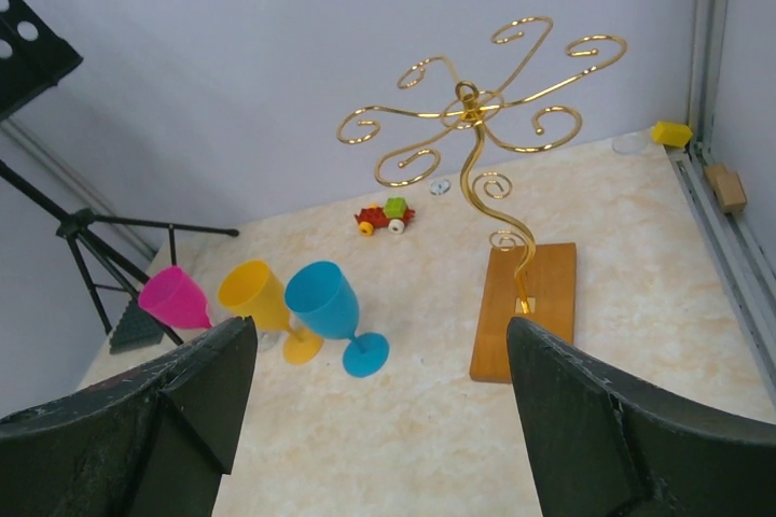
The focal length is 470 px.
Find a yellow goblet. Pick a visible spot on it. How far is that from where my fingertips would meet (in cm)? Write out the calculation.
Where the fingertips would meet: pixel (376, 326), depth ≈ 14.9 cm
Yellow goblet: pixel (250, 291), depth ≈ 68.0 cm
Ahead = object depth - fingertip depth = 68.0 - 14.9 = 53.1 cm
Right of the fingertips ≈ -19.9 cm
Down from the fingertips ≈ 2.3 cm
Straight-line distance = sqrt(ahead^2 + right^2 + down^2) = sqrt(53.1^2 + (-19.9)^2 + 2.3^2) = 56.8 cm
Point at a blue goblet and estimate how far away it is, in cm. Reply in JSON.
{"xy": [323, 280], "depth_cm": 62.0}
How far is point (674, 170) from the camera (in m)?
0.694
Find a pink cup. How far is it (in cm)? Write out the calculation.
Pixel: (171, 298)
Edge pixels: (165, 323), (194, 282)
Apparent size = sqrt((194 - 165)^2 + (323 - 282)^2) = 50 px
Real size ≈ 7.6 cm
Depth = focal length * real size / apparent size = 470 * 7.6 / 50 = 71.4 cm
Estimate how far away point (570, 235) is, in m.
0.689
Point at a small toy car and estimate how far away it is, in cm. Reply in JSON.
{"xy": [390, 215], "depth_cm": 82.6}
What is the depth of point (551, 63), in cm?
71.3
